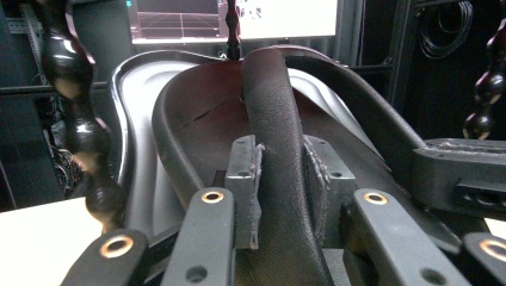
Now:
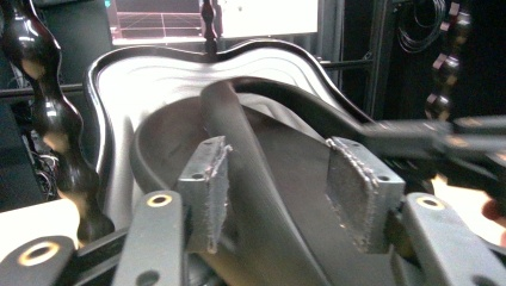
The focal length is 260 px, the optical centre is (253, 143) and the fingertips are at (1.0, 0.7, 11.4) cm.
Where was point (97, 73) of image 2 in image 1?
[120, 77]
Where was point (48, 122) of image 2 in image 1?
[79, 140]
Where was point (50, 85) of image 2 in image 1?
[84, 104]
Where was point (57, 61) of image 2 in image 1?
[91, 77]
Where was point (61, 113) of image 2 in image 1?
[93, 133]
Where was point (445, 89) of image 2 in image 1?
[488, 109]
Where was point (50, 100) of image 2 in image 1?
[83, 121]
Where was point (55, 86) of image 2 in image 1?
[88, 105]
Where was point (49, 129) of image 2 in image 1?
[80, 147]
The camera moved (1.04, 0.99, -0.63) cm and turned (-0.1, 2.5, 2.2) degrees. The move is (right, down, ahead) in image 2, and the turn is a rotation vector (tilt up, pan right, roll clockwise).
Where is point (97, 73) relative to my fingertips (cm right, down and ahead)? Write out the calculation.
Same point in image 1: (120, 77)
Lens distortion: small
Corrected for the turn = (120, 77) rotated by (0.1, -2.5, -2.2) degrees = (103, 80)
Shift in y = 80 - 73 = 7 px, too small to triangulate
Depth: about 27.2 cm
Right of the camera: about -16.5 cm
Down from the camera: about -7.4 cm
From the fingertips = (right, down, depth) - fingertips = (-16.5, -7.4, 27.2) - (1.0, 0.7, 11.4) = (-17.5, -8.1, 15.8) cm
Would closing now pinch that exact spot? no
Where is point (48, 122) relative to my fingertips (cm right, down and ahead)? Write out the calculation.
Same point in image 1: (79, 140)
Lens distortion: small
Corrected for the turn = (79, 140) rotated by (0.1, -2.5, -2.2) degrees = (62, 147)
Shift in y = 147 - 122 = 25 px
Pixels from centre = 147 - 143 = 4 px
Depth = (focal length * move down - pixels from centre * move ahead) / shift = (260 * 0.99 - 4 * (-0.63)) / 25 = (257.4 - (-2.52)) / 25 = 259.92 / 25 = 10.4 cm
Right of the camera = (x - centre x) * depth / focal length = (48 - 253) * 10.4 / 260 = -8.2 cm
Down from the camera = (y - centre y) * depth / focal length = (122 - 143) * 10.4 / 260 = -0.8 cm
From the fingertips = (right, down, depth) - fingertips = (-8.2, -0.8, 10.4) - (1.0, 0.7, 11.4) = (-9.2, -1.5, -1.0) cm
Would closing now pinch that exact spot? no
